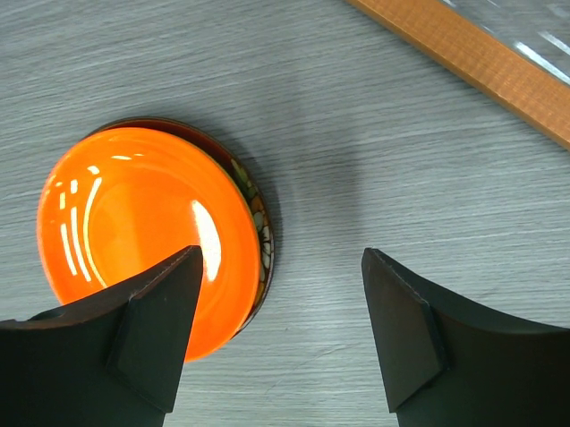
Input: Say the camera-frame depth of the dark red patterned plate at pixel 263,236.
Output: 8.1 inches.
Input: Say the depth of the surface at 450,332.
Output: 2.7 inches.
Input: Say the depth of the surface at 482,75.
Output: 6.5 inches.
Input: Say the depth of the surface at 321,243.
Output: 8.8 inches.
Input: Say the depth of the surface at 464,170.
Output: 7.8 inches.
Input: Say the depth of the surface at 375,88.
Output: 7.8 inches.
